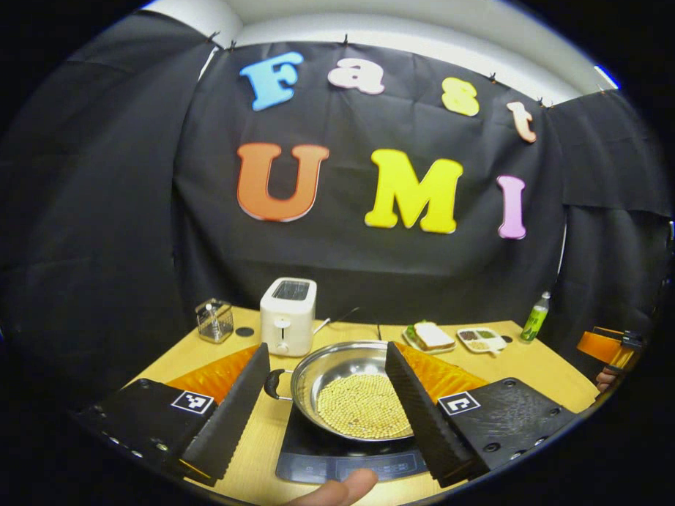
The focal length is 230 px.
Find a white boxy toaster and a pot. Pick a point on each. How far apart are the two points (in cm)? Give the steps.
White boxy toaster: at (288, 315), depth ≈ 47.0 cm
Pot: at (348, 389), depth ≈ 32.5 cm
Gap in the image plane ≈ 16.1 cm
Depth gap = 47.0 − 32.5 = 14.5 cm
Distance = √(gap in the image plane² + depth gap²) = √(16.1² + 14.5²) = 21.7 cm
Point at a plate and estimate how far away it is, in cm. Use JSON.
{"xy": [438, 351], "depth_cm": 52.8}
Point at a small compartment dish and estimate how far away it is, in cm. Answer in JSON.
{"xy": [482, 338], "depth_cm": 56.4}
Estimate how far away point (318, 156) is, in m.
0.717
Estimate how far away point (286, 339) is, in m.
0.475
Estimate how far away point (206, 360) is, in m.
0.412
